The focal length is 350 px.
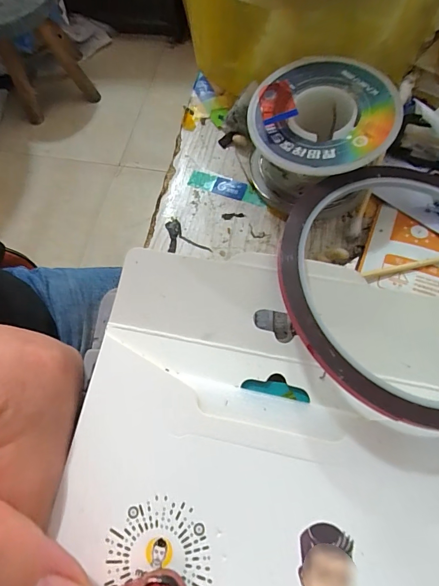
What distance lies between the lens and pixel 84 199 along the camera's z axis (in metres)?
1.15

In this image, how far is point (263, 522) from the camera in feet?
0.33

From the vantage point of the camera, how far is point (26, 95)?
1.21 m

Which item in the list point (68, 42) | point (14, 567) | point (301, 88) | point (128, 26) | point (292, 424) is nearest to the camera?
point (14, 567)

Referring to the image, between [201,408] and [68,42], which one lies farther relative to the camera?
[68,42]

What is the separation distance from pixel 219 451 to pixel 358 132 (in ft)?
0.39

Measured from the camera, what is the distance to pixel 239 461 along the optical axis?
0.11m

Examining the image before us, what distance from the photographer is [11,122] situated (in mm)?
1260

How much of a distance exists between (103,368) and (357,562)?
9.3cm

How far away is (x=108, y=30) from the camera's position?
4.631 feet

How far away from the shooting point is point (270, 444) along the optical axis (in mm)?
108

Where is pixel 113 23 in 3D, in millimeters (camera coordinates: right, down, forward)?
(-437, -1107, 1450)

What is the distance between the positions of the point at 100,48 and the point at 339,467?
5.859 ft

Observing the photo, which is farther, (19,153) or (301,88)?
(19,153)

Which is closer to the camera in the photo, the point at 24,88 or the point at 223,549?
the point at 223,549

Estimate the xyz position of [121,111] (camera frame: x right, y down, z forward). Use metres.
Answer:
(-0.363, -0.677, 1.316)

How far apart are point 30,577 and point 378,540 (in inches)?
3.55

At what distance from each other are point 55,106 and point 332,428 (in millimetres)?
1553

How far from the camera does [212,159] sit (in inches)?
6.76

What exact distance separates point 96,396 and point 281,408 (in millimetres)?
61

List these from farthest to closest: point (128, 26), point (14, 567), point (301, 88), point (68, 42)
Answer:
point (128, 26) → point (68, 42) → point (301, 88) → point (14, 567)

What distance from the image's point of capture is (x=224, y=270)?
11.8cm

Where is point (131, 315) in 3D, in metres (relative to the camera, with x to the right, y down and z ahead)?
(-0.031, 0.008, 0.124)
